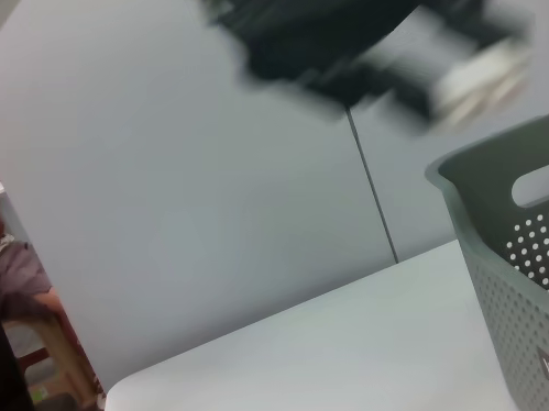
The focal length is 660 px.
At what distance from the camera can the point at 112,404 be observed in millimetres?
745

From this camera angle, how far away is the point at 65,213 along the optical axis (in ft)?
2.50

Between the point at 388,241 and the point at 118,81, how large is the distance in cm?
36.9

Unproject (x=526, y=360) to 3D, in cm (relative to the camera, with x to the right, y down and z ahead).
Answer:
(15.8, 9.7, 41.8)

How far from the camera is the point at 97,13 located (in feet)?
2.29

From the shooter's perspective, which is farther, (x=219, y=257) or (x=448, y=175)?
(x=219, y=257)

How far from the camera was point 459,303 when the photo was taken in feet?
2.19

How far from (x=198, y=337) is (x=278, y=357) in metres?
0.15

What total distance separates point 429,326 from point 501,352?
17.7 centimetres

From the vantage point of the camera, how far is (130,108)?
73.3cm

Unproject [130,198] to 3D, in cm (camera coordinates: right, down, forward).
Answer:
(-16.4, -0.8, 76.4)

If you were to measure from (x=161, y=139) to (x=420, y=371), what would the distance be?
37.3cm

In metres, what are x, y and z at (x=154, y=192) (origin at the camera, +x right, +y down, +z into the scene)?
(-0.137, -0.015, 0.765)

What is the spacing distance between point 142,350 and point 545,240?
0.50 metres

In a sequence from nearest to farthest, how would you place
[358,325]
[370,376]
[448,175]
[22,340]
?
1. [448,175]
2. [370,376]
3. [358,325]
4. [22,340]

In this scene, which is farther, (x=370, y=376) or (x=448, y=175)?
(x=370, y=376)

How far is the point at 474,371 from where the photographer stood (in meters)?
0.56

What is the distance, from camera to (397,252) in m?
0.82

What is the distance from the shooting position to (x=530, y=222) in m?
0.52

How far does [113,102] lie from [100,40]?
0.219 feet

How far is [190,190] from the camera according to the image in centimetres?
76.9

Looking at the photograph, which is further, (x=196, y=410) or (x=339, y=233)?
(x=339, y=233)

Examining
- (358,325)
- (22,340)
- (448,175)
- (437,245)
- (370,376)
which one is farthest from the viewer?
(22,340)
